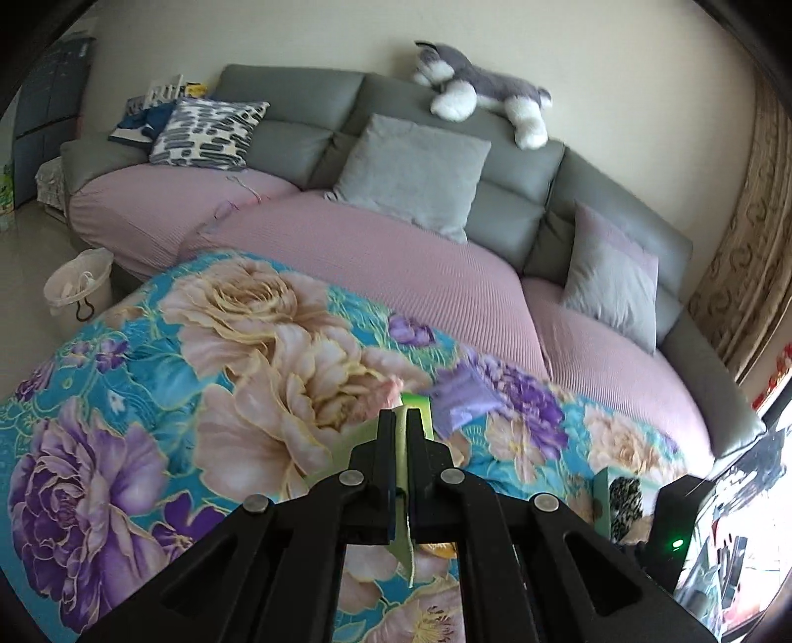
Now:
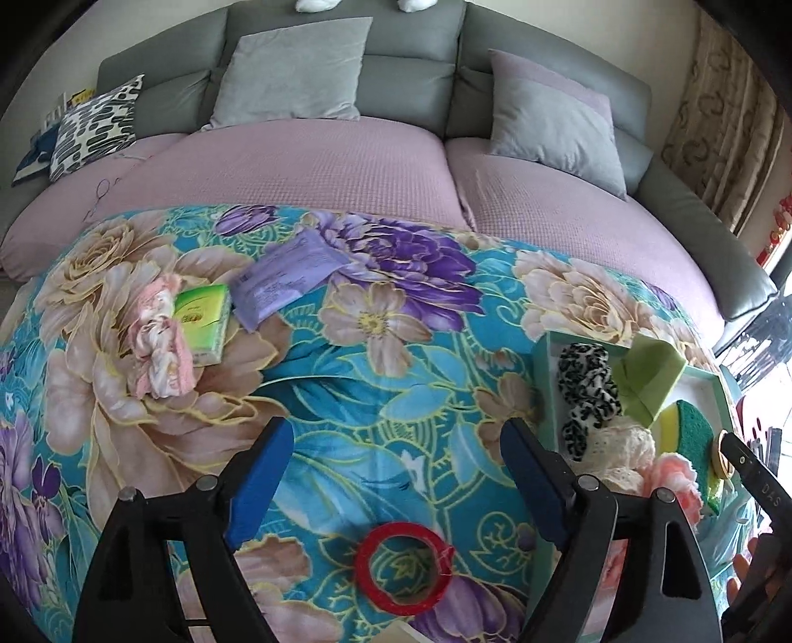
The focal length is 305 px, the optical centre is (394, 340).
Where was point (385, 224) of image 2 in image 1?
[509, 371]
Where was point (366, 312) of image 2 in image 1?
[511, 440]
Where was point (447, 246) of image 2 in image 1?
[548, 397]
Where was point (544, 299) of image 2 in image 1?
[599, 443]
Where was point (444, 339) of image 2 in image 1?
[551, 464]
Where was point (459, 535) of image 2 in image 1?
hidden
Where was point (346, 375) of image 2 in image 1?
[505, 480]
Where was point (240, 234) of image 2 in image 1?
[414, 347]
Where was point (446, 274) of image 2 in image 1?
[550, 419]
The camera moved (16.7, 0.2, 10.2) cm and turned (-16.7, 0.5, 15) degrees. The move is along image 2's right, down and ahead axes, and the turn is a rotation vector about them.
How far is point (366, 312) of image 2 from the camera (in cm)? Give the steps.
In image 1: (511, 440)
Lens distortion: too large to triangulate
Depth by eye: about 23.6 cm
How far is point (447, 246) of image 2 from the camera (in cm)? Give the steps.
In image 1: (548, 397)
Lens distortion: too large to triangulate
Depth by eye: about 30.2 cm
